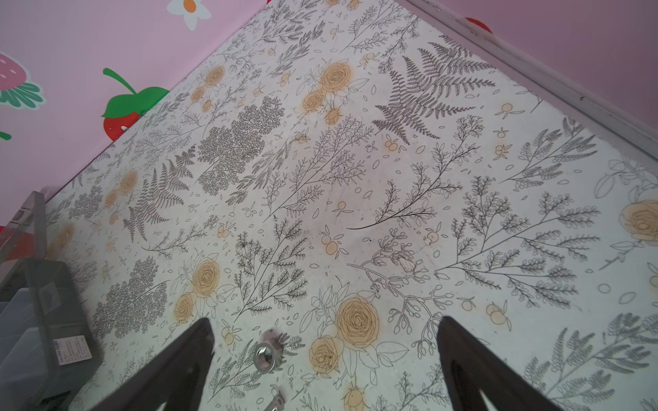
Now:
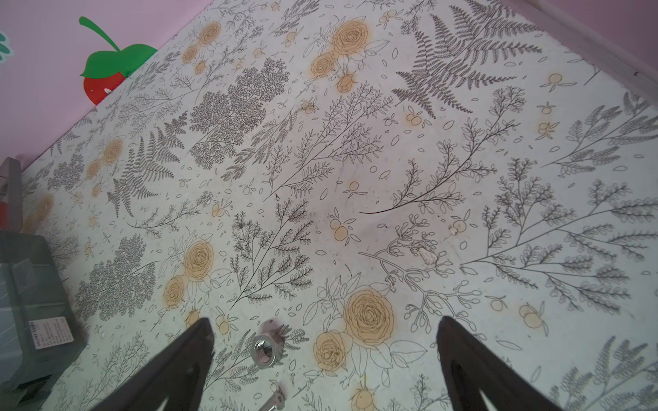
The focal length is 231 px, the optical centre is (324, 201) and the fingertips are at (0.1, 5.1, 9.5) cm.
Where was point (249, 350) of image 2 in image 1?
[251, 358]
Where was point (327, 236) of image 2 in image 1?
[319, 251]
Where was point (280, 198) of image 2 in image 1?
[277, 218]
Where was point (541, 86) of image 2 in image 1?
[496, 114]
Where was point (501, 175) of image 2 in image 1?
[466, 191]
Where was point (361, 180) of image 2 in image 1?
[347, 200]
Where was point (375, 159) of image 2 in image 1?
[359, 181]
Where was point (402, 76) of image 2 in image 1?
[380, 109]
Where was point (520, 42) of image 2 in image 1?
[477, 77]
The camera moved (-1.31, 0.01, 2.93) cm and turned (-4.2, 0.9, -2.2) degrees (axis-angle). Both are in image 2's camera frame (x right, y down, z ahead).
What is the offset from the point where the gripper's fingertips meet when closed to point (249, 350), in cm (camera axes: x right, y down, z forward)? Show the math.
Match in image 1: (251, 358)
Lens distortion: small
Without the rotation = (251, 358) rotated by (4.2, -0.9, 2.2) degrees = (245, 332)
Disparity in y = 332 - 350 = -18 px
Pixels from centre = 332 - 201 = 131 px
Depth = (focal length × move down - pixels from centre × move ahead) / disparity = (231 × 0.01 - 131 × 2.93) / (-18) = (2.31 - 383.83) / (-18) = -381.52 / (-18) = 21.2 cm
Right of the camera ≈ -7.0 cm
Down from the camera ≈ 12.8 cm
From the fingertips = (right, down, depth) - fingertips = (-7.0, 12.8, 21.2) - (0.1, 5.1, 9.5) = (-7.1, 7.7, 11.7) cm
Between the fingers? no
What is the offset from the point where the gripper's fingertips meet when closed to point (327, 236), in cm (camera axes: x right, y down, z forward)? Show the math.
Match in image 1: (319, 251)
Lens distortion: small
Without the rotation = (319, 251) rotated by (4.2, -0.9, 2.2) degrees = (314, 233)
Disparity in x = 314 - 327 = -13 px
Pixels from centre = 314 - 324 = -10 px
Depth = (focal length × move right - pixels from centre × move ahead) / disparity = (231 × (-1.31) - (-10) × 2.93) / (-13) = (-302.61 - (-29.3)) / (-13) = -273.31 / (-13) = 21.0 cm
Right of the camera ≈ 0.2 cm
Down from the camera ≈ 3.0 cm
From the fingertips = (right, down, depth) - fingertips = (0.2, 3.0, 21.0) - (0.1, 5.1, 9.5) = (0.1, -2.1, 11.5) cm
Between the fingers? no
